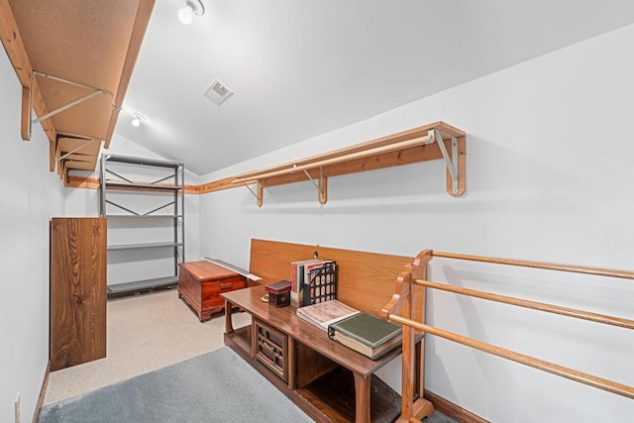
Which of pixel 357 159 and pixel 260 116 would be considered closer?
pixel 357 159

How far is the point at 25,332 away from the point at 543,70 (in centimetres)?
277

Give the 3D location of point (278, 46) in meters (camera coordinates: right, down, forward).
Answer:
(-0.24, -1.03, 1.70)

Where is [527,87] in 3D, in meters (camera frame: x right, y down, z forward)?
(0.99, -0.58, 1.27)

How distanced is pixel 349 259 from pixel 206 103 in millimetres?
1951

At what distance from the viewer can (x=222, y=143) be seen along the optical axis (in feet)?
10.7

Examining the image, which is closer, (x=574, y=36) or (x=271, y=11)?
(x=574, y=36)

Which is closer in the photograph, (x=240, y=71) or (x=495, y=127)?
(x=495, y=127)

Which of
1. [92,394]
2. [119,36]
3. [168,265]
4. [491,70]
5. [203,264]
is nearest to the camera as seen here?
[119,36]

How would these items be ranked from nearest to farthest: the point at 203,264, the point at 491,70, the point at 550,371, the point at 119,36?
the point at 550,371 → the point at 119,36 → the point at 491,70 → the point at 203,264

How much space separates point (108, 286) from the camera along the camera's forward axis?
12.5 ft

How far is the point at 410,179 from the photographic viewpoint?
1695 millimetres

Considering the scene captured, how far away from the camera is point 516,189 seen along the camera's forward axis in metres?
1.30

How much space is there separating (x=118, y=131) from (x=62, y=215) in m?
1.35

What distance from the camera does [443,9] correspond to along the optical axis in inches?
47.4

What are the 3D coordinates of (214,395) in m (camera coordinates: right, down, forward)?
(-0.65, 1.17, 1.73)

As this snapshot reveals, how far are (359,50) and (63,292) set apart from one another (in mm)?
2690

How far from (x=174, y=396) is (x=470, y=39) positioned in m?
2.60

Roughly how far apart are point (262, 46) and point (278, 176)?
1.25 meters

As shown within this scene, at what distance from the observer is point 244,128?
108 inches

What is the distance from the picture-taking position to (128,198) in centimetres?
423

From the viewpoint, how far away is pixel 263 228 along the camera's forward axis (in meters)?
3.07

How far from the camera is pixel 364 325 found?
5.10ft
